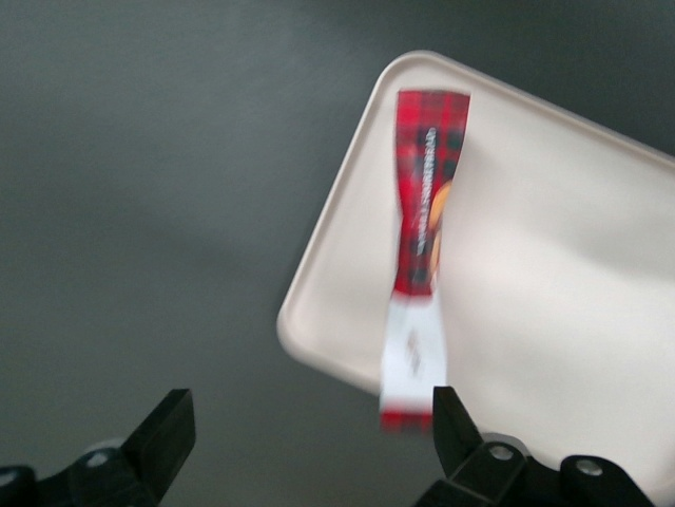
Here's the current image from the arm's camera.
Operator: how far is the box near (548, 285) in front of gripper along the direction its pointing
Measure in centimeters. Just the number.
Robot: 17.7
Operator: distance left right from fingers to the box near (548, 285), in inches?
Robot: right 7.4
